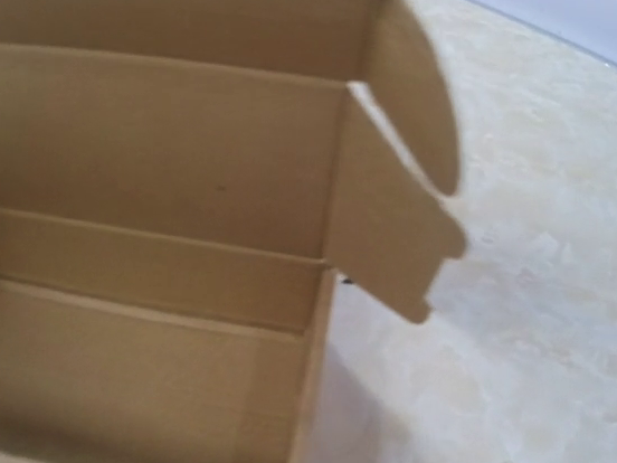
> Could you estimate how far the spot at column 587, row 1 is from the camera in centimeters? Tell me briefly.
42.6 centimetres.
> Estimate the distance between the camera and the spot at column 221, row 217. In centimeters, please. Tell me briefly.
19.6 centimetres from the camera.
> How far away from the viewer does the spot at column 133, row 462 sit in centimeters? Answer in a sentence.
The camera is 21.3 centimetres from the spot at column 133, row 462.
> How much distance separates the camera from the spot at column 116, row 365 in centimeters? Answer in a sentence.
It's roughly 24.0 centimetres from the lens.
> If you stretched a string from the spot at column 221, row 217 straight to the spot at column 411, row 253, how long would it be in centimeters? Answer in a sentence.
I get 6.8 centimetres.
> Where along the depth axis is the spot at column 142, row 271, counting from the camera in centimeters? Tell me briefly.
About 23.3 centimetres from the camera.
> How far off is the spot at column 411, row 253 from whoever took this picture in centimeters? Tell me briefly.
Looks like 16.6 centimetres.
